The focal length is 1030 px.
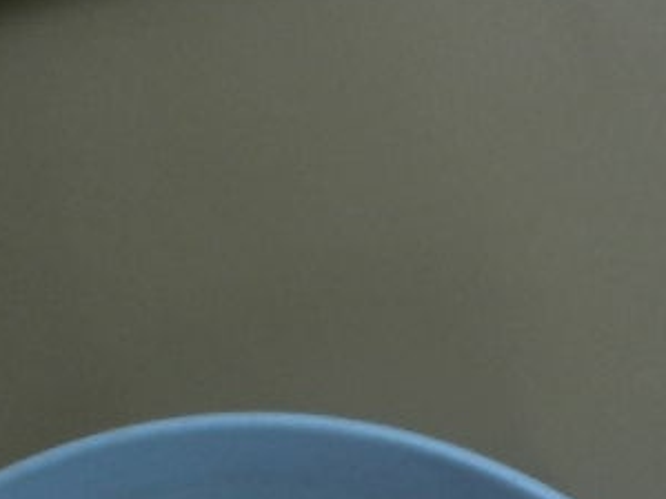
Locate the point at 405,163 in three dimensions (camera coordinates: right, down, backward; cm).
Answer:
(1.5, -1.9, -21.9)

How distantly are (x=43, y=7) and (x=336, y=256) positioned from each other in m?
0.086

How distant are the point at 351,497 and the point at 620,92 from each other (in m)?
0.101

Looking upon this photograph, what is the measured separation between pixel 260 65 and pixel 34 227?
0.198 feet

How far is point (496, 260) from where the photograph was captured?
0.215 meters

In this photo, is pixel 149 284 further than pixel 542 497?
Yes

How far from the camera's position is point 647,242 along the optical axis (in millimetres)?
213

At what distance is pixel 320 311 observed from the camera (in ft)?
0.714

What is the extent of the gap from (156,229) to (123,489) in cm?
5.6

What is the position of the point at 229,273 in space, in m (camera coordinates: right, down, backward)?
(-0.022, 0.005, -0.220)

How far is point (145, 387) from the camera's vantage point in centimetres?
22.0

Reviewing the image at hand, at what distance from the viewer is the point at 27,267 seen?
0.224 metres

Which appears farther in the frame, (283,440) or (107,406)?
(107,406)

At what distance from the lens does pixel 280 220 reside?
220 millimetres

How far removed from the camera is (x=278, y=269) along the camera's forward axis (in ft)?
0.719

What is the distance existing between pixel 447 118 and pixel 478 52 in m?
0.016

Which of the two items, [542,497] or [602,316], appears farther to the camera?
[602,316]

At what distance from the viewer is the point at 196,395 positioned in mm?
218

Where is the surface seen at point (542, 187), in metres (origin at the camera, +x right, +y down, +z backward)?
(0.044, -0.013, -0.216)

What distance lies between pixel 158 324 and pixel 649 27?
12.3cm

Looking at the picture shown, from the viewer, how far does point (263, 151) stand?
0.728 feet
